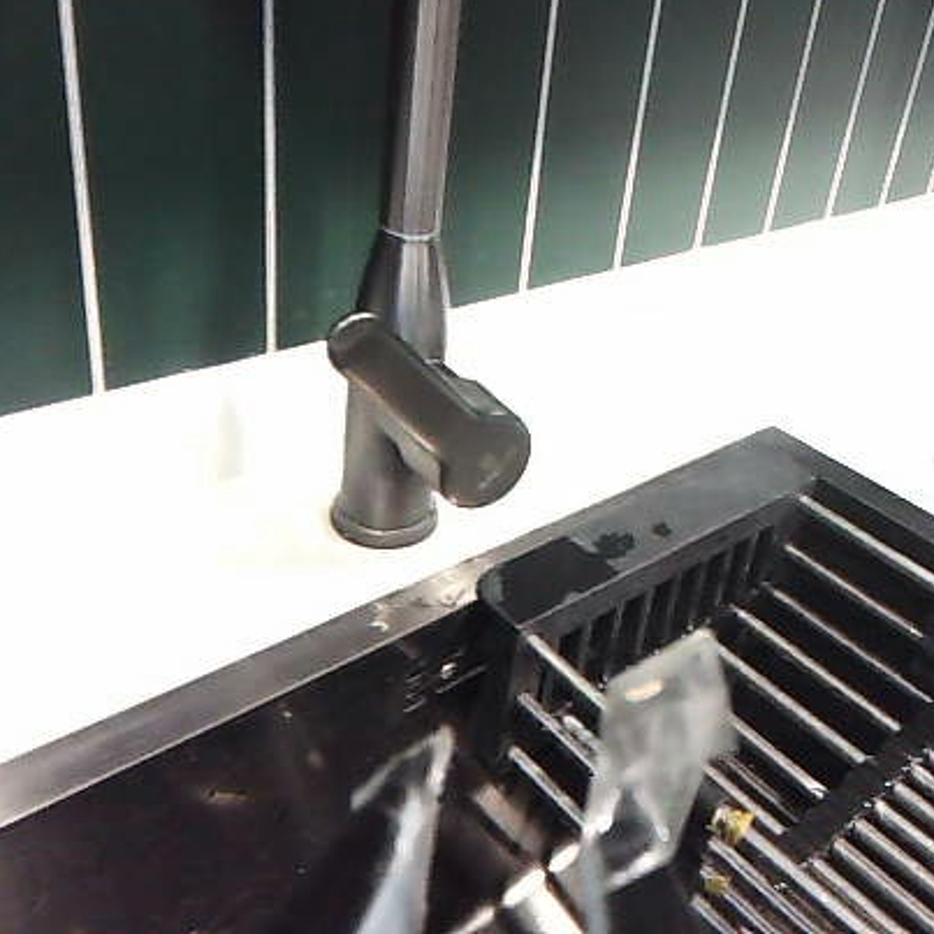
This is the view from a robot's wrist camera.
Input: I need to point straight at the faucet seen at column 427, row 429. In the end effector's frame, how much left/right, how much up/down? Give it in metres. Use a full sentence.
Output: To center the faucet seen at column 427, row 429 on the tool axis, the gripper moves 0.057 m to the left and 0.116 m down.
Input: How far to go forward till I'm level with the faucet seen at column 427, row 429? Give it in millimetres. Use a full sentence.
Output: Moving straight along its axis, the tool tip reaches the level of the faucet seen at column 427, row 429 after 251 mm.
